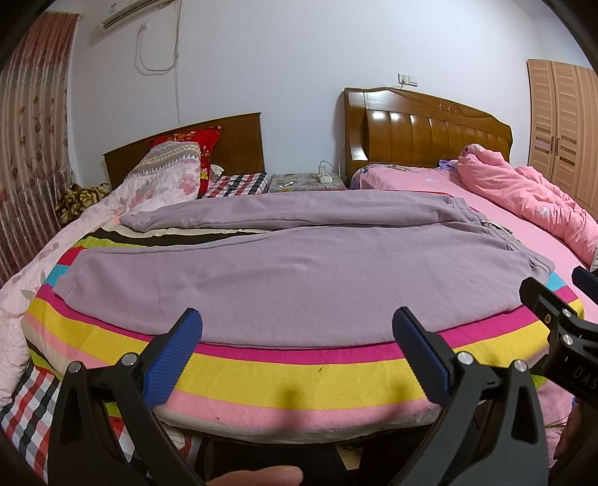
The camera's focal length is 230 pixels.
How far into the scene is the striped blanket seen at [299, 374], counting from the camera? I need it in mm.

193 millimeters

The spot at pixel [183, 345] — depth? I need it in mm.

88 millimeters

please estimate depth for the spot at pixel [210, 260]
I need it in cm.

36.9 centimeters

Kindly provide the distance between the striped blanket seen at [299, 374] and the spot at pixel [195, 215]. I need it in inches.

18.3 inches

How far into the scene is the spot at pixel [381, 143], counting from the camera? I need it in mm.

1448 millimeters

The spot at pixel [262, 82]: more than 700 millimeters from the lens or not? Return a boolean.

True

